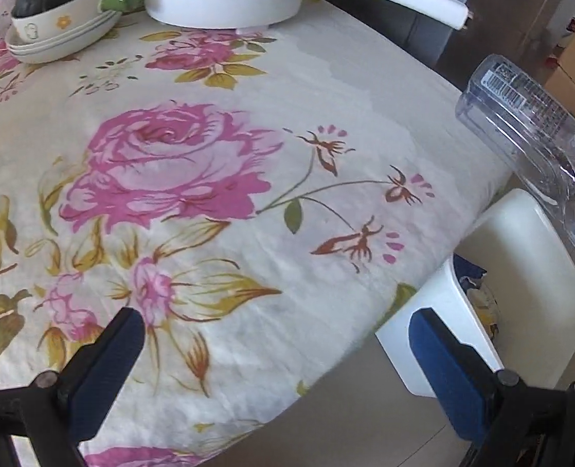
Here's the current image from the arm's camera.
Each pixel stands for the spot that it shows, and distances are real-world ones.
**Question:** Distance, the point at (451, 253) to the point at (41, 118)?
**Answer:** Roughly 38.8 cm.

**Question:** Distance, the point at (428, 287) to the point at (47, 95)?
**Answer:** Roughly 45.4 cm.

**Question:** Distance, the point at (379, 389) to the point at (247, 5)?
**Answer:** Roughly 56.5 cm.

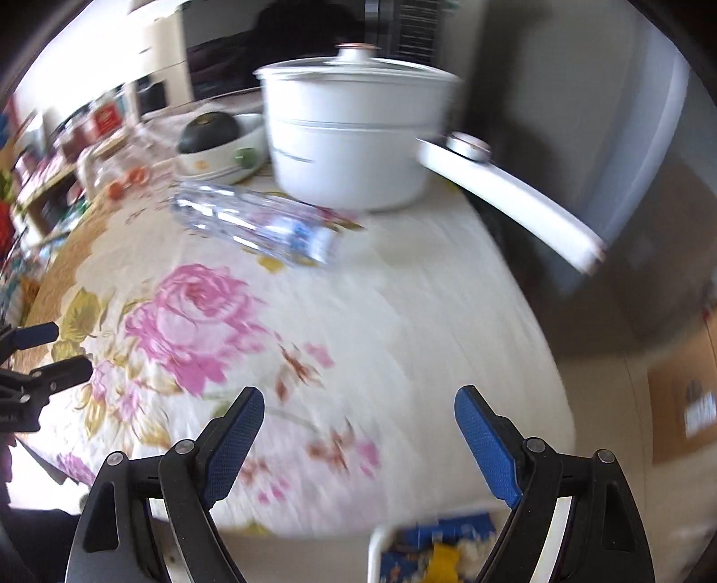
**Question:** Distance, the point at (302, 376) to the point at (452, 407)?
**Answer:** Roughly 11.9 cm.

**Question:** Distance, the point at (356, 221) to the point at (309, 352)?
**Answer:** Roughly 17.0 cm.

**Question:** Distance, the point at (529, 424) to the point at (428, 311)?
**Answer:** Roughly 13.6 cm.

